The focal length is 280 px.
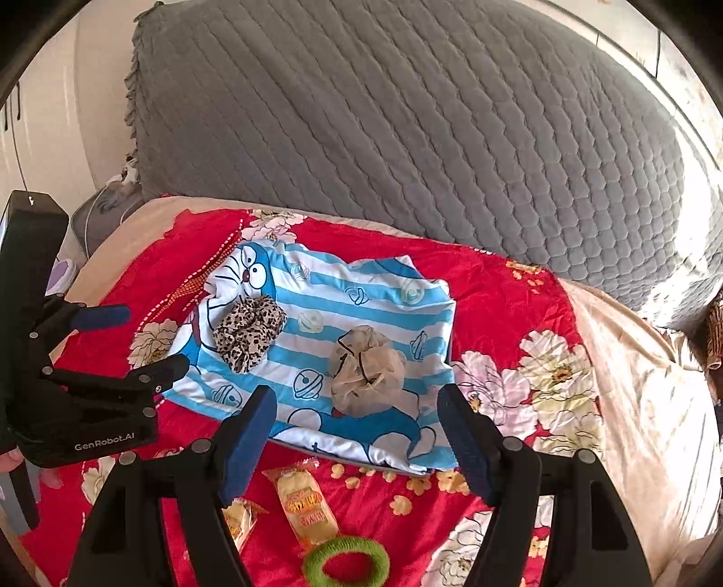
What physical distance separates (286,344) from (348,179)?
35.5 cm

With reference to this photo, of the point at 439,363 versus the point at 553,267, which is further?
the point at 553,267

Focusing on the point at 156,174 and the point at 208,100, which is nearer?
the point at 208,100

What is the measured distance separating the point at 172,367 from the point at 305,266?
25.0cm

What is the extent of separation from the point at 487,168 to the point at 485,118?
10.2 cm

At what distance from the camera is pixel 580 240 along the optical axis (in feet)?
1.54

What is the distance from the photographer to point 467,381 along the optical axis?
1.024ft

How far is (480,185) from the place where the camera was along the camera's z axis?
1.512 feet

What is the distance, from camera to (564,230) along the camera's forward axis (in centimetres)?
47.0

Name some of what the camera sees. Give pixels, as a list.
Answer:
- green fuzzy hair tie [346, 562]

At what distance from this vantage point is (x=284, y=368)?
1.029 feet

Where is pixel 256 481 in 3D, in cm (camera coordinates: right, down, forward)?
(-10.6, 17.0, 23.3)

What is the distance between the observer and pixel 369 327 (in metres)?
0.32

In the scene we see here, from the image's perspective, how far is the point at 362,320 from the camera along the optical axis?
364 mm

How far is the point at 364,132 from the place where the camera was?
0.43 meters

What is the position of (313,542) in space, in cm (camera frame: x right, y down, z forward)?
(-4.2, 20.4, 18.5)

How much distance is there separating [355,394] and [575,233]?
589 millimetres

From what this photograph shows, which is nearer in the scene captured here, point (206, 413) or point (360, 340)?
point (206, 413)
